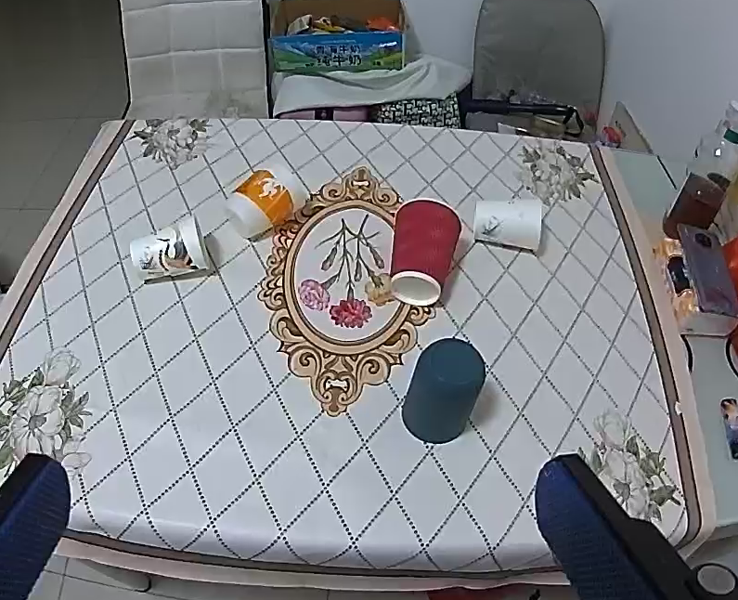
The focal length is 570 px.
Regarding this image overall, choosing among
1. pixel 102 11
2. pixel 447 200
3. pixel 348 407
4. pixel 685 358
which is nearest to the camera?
pixel 348 407

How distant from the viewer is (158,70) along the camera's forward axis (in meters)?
1.444

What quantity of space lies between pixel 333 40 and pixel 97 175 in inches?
30.45

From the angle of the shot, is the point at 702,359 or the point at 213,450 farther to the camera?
the point at 702,359

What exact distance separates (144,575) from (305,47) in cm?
132.1

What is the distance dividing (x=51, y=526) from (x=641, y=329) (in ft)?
2.500

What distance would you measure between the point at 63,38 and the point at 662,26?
120.54 inches

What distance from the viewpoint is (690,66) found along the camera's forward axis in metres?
1.048

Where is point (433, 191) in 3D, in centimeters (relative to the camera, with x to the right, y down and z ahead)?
(9.9, -16.3, 85.2)

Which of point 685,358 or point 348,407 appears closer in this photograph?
point 348,407

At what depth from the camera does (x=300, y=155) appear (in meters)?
0.885

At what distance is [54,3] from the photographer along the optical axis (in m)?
3.081

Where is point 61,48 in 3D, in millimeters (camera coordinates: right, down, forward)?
(-1693, -1426, 2631)

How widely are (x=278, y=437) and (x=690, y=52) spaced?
1168 millimetres

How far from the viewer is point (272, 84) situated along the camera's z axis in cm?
153.4

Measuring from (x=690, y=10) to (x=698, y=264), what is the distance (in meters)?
0.715

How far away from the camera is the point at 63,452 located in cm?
53.5

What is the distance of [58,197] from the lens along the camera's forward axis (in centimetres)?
184.8

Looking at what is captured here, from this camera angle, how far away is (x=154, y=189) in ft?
2.659

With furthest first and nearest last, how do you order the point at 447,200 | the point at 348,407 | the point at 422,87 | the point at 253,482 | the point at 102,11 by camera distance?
the point at 102,11, the point at 422,87, the point at 447,200, the point at 348,407, the point at 253,482

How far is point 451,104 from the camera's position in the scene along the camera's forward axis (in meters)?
1.471

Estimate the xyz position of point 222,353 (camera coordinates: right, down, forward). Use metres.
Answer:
(-0.169, 0.062, 0.641)

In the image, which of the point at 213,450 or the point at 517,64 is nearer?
the point at 213,450
